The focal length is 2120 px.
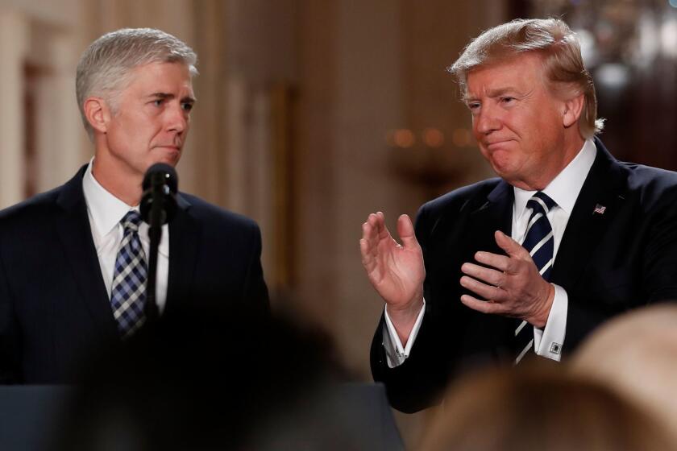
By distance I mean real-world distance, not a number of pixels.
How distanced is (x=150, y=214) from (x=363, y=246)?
0.92 meters

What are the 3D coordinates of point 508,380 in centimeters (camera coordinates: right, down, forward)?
(14, 13, 172)

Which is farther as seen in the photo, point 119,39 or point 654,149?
point 654,149

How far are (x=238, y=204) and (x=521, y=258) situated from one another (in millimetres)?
13105

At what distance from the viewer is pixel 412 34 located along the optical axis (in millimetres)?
20891

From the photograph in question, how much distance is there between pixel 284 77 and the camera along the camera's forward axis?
20.2m

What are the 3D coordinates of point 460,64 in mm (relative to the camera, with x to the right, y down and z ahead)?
(328, -432, 5684)

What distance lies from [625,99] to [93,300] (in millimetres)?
16909

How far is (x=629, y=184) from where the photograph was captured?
5523mm

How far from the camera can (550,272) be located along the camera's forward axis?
5.37m

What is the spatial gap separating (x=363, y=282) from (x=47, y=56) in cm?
881

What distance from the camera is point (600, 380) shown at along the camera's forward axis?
1753 mm

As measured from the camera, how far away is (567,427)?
5.24ft

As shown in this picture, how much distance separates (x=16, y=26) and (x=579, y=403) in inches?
382

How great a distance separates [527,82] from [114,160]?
1.12 metres

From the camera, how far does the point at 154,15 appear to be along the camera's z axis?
14367mm

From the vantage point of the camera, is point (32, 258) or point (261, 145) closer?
point (32, 258)

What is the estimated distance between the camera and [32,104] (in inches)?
475

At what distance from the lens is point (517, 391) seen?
65.9 inches

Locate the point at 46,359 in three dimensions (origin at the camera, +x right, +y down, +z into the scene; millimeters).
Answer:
(-712, 327, 5160)

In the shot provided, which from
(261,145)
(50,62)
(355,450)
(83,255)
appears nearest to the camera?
(355,450)

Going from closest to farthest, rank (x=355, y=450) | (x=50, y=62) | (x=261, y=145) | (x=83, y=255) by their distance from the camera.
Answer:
(x=355, y=450), (x=83, y=255), (x=50, y=62), (x=261, y=145)

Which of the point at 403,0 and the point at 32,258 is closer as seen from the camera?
the point at 32,258
